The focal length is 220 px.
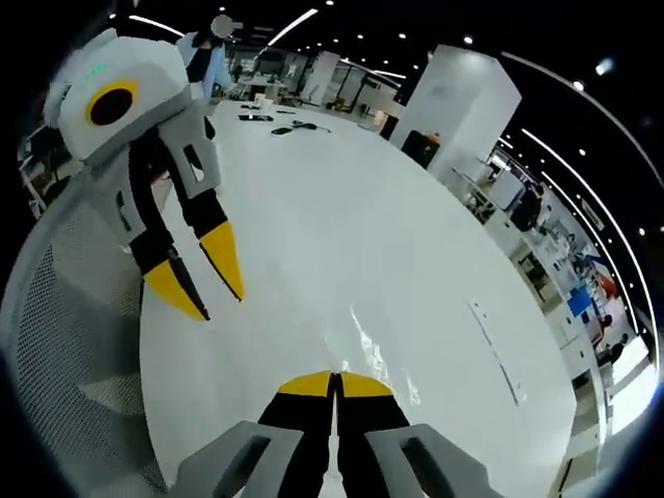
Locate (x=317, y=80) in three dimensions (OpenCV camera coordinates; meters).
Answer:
(-0.425, -5.234, 4.442)

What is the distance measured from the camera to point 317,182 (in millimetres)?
528

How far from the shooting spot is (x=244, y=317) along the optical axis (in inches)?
9.53

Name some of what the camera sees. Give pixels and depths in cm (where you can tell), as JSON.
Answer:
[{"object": "clear plastic zip bag", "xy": [365, 348]}, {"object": "long white desk", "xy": [436, 208], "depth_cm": 76.0}]

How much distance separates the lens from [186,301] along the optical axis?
0.115 meters

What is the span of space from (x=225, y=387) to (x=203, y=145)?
0.216m

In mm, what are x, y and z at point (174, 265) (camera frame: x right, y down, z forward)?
(-97, -1, 109)

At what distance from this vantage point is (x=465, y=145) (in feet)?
7.251

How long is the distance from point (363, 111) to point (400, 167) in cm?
610.8

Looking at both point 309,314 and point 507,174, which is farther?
point 507,174

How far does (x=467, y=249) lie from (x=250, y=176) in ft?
2.217

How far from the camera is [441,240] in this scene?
0.581 metres

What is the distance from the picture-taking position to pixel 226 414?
6.42 inches

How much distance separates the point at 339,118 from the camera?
1450mm

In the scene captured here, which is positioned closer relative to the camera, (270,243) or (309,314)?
(309,314)

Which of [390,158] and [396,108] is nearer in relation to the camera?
[390,158]

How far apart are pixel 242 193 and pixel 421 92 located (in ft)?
11.064

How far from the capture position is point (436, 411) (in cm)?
23.7
